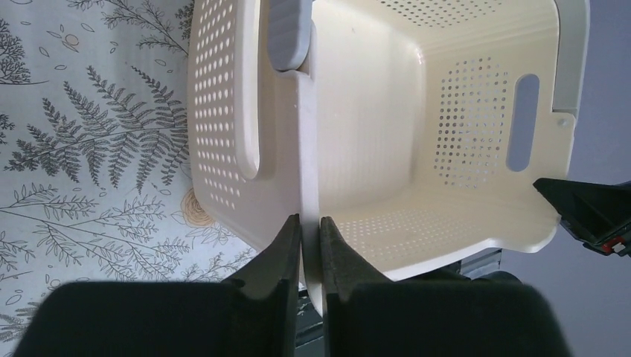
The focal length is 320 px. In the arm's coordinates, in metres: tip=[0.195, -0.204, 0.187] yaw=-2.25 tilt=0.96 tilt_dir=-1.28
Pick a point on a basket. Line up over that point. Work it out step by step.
Basket: pixel (356, 126)
Spot straight below the gripper: (215, 191)
Offset right in the picture ≈ 0.185 m
Offset up in the picture ≈ 0.054 m
Picture right, in the arm's axes = (cos(yaw), sin(yaw)) = (cos(-2.25), sin(-2.25)) = (-0.628, -0.778)
Picture up, in the arm's axes = (-sin(yaw), cos(yaw)) = (0.778, -0.628)
Move = offset right × picture right + offset up × picture up = 0.185 × (-0.628, -0.778) + 0.054 × (0.778, -0.628) = (-0.074, -0.178) m
New position = tip + move = (0.195, -0.204) + (-0.074, -0.178) = (0.121, -0.382) m
Distance to move = √((-0.074)² + (-0.178)²) = 0.193 m
Lined up already (within 0.02 m)? 0.193 ≥ 0.02, so no
